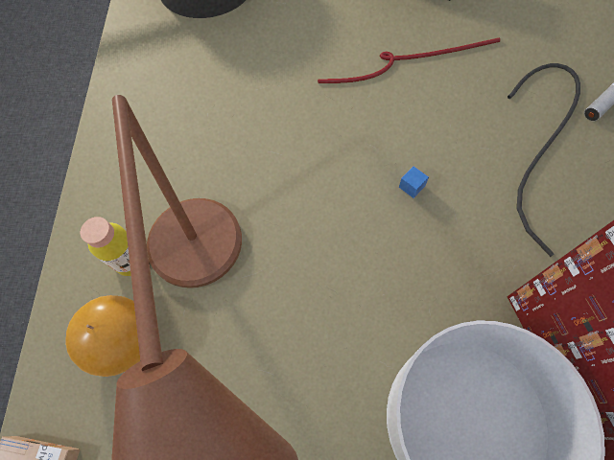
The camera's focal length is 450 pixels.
The distance from the camera to the bottle at (107, 243) is 48 cm.
In this photo, of the spot at (575, 434) and the cube at (413, 182), the one closer to the camera is the spot at (575, 434).
The real-world distance between the bottle at (107, 243) and the cube at (413, 182) is approximately 36 cm.
